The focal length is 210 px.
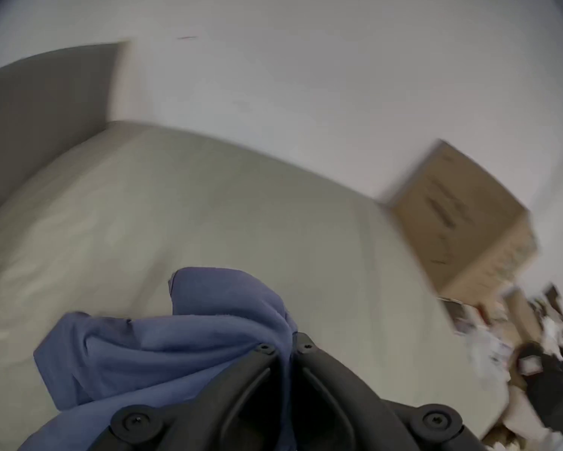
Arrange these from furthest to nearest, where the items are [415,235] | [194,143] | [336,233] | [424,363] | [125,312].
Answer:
[415,235] → [194,143] → [336,233] → [424,363] → [125,312]

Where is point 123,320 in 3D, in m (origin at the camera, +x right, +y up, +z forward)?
(-0.240, -0.136, 0.242)

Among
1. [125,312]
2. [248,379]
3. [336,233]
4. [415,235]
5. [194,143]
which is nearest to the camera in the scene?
[248,379]

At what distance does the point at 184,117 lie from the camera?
782mm

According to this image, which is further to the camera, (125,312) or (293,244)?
(293,244)

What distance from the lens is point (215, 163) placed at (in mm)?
705

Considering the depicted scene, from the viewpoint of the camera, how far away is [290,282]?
44.3cm

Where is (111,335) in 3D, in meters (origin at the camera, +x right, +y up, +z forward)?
(-0.236, -0.142, 0.206)

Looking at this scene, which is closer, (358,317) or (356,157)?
(358,317)

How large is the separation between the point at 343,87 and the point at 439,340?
3.212 feet

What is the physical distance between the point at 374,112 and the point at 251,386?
1.012m

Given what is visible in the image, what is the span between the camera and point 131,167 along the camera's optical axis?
1.726 feet

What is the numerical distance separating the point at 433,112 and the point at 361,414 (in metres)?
1.170

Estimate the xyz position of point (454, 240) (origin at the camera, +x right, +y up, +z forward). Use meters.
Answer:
(0.685, -0.041, 0.664)

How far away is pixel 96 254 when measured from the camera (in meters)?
0.302

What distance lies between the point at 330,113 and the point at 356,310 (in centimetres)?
75.9

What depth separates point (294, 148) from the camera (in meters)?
0.912

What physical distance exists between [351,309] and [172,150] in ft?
2.497

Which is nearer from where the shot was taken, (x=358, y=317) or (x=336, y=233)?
(x=358, y=317)

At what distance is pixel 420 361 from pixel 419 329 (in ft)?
0.347

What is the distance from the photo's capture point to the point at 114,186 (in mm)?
447

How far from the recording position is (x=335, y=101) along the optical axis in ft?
2.556

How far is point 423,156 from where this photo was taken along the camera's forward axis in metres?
0.925
